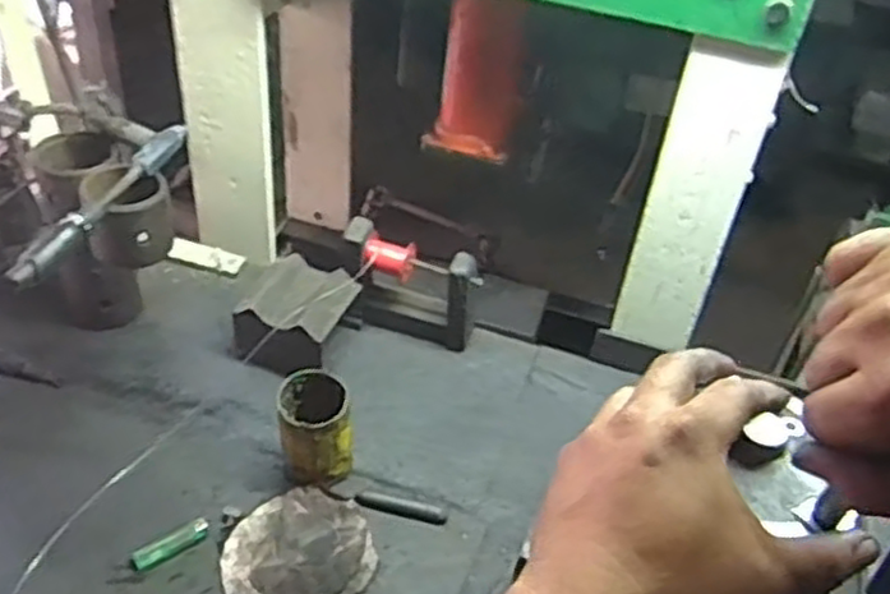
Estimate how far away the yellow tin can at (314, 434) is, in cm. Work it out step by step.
Edges: (309, 369), (320, 484)
True span: about 12.5 cm
Span in the image = sqrt((320 - 309)^2 + (484 - 369)^2) = 116 px
Focal length: about 880 px
Depth = focal length * true span / span in the image = 880 * 12.5 / 116 = 94.8 cm
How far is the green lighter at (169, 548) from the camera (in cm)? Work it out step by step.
Edges: (131, 565), (209, 524)
True span: about 8.9 cm
Span in the image = sqrt((209 - 131)^2 + (565 - 524)^2) = 88 px
Depth = focal length * true span / span in the image = 880 * 8.9 / 88 = 89.0 cm
